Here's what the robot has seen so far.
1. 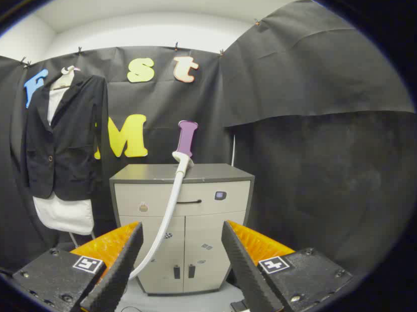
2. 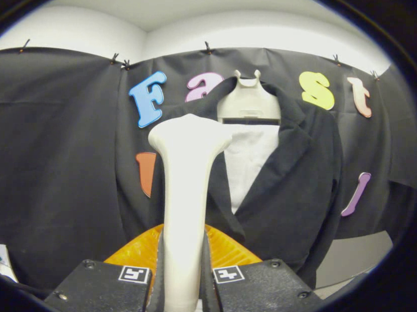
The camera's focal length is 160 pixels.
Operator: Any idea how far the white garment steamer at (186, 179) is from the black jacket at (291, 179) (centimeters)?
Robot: 21.9 cm
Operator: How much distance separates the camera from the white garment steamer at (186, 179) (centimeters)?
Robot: 12.8 cm
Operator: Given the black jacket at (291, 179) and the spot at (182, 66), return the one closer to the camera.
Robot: the black jacket at (291, 179)
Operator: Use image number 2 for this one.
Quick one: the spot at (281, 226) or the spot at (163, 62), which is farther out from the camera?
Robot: the spot at (163, 62)
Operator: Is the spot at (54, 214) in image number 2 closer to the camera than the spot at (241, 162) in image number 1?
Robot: yep
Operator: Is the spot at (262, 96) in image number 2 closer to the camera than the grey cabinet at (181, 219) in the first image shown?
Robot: yep
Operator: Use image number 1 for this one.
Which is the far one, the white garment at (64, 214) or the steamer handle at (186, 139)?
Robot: the steamer handle
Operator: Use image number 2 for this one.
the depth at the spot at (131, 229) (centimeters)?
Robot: 78.0 cm
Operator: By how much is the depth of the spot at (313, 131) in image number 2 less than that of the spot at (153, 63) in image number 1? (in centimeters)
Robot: 67.9 cm
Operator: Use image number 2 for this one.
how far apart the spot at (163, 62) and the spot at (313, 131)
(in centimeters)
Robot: 98.8 cm
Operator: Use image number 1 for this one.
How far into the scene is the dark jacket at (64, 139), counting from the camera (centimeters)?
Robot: 43.6 cm
